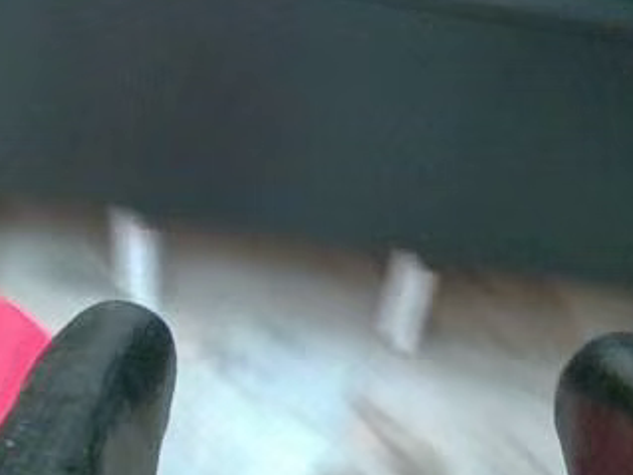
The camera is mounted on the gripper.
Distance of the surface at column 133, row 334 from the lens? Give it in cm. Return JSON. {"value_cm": 9.0}
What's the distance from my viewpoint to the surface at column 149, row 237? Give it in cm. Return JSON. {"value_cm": 111.4}
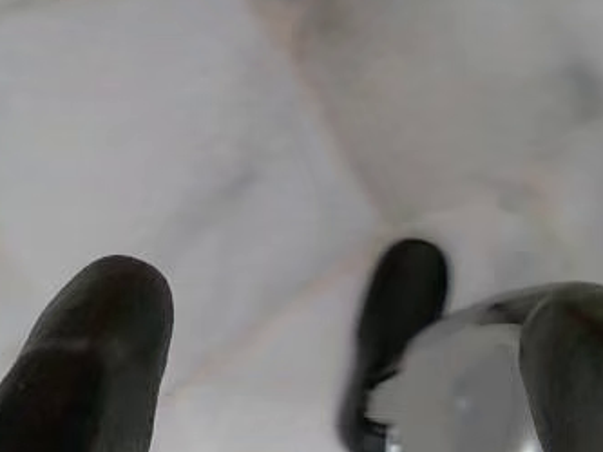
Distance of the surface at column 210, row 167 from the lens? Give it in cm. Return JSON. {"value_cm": 60.2}
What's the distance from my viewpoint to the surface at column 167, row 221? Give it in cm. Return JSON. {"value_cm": 60.1}
